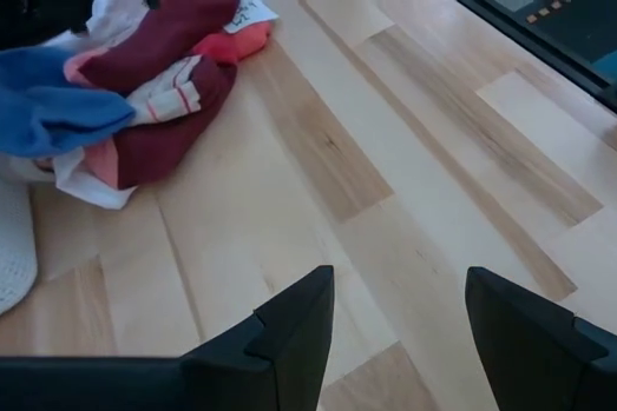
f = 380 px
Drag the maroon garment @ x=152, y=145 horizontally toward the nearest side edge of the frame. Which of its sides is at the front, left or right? left
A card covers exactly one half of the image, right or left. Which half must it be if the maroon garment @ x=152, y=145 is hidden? left
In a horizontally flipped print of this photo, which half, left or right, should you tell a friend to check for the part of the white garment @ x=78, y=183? right
